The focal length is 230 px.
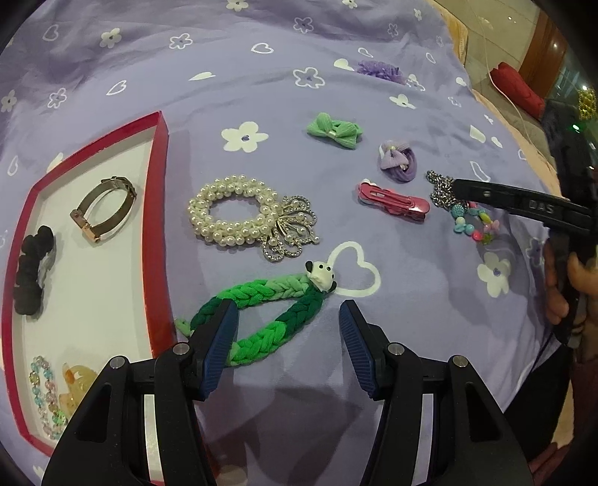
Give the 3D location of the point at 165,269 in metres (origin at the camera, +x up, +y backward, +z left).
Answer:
(-0.015, -0.129, 0.077)

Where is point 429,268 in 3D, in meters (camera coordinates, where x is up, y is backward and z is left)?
(-0.016, -0.141, -0.100)

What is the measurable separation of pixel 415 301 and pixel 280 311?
0.280 feet

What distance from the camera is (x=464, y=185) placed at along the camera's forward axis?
0.160 meters

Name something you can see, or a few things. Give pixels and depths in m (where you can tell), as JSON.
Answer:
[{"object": "red tray", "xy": [159, 231], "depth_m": 0.131}, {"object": "green braided band", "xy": [261, 314]}, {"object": "pastel bead bracelet", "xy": [45, 396]}, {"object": "pearl bracelet", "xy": [239, 217]}, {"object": "metal bracelet", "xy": [102, 207]}, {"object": "black scrunchie", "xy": [31, 269]}]

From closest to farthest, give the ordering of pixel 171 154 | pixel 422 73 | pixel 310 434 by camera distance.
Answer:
1. pixel 310 434
2. pixel 171 154
3. pixel 422 73

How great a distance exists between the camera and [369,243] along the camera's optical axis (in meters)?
0.149

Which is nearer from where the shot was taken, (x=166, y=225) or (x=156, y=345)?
(x=156, y=345)

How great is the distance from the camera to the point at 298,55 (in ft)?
0.964

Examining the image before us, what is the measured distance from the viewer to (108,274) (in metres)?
0.127

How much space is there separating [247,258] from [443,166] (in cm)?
23.0

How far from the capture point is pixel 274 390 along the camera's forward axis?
0.331ft

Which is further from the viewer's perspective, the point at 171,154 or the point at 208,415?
the point at 171,154

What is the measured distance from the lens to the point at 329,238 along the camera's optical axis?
0.495 ft

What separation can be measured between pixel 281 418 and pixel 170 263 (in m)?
0.112

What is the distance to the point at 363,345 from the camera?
0.080 meters

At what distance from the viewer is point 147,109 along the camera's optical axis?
0.673 ft

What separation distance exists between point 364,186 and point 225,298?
128 millimetres
